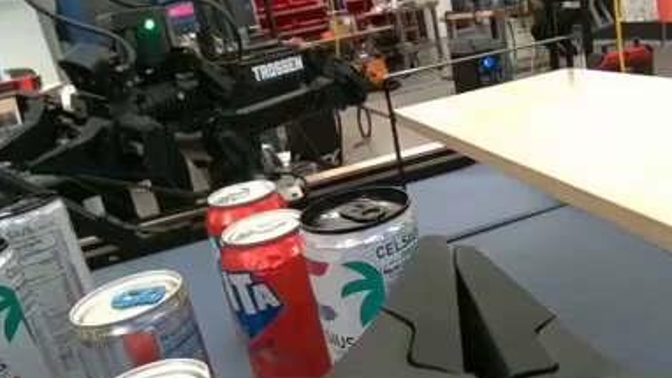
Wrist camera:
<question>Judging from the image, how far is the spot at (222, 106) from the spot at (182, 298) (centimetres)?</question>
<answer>approximately 44.0 centimetres</answer>
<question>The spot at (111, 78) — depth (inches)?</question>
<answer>approximately 23.7 inches</answer>
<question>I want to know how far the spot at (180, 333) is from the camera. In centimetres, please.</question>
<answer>approximately 28.7 centimetres</answer>
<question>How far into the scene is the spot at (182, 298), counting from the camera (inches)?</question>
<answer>approximately 11.4 inches</answer>
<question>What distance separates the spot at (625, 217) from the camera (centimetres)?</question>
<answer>approximately 24.1 centimetres</answer>
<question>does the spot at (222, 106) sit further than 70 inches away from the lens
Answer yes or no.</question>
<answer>no</answer>
